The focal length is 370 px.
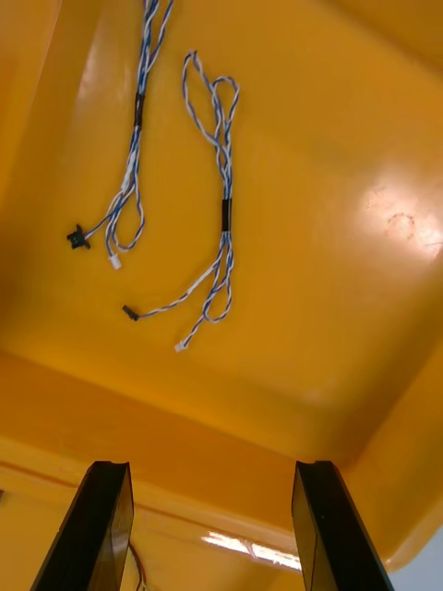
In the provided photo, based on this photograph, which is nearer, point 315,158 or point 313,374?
point 315,158

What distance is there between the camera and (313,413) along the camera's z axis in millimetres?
270

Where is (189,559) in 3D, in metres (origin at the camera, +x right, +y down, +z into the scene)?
(-0.021, 0.227, 0.310)

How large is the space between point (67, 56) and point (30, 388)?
0.193 metres

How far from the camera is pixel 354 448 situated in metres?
0.284

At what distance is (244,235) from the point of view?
224mm

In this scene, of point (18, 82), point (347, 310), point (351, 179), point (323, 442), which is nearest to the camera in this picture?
point (18, 82)

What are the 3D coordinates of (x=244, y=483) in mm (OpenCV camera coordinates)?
(20, 125, 240)

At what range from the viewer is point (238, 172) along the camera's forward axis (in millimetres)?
212

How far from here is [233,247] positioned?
0.226 metres

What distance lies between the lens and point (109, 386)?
25.4 cm

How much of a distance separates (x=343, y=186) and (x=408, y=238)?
0.183ft

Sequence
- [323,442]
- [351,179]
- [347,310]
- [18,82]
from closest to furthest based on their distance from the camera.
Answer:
[18,82]
[351,179]
[347,310]
[323,442]

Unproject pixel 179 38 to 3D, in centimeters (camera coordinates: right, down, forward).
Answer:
(-1.8, -13.5, 18.9)

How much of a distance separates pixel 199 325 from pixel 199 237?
0.191ft

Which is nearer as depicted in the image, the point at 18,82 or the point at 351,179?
the point at 18,82

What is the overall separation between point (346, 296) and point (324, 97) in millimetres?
121

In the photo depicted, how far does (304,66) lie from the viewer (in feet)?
0.646

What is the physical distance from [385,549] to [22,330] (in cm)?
28.2

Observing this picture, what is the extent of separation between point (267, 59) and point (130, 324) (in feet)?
0.573

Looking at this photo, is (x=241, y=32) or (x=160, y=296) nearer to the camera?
(x=241, y=32)

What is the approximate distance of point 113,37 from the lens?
188mm

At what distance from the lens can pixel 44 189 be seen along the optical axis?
21.0cm
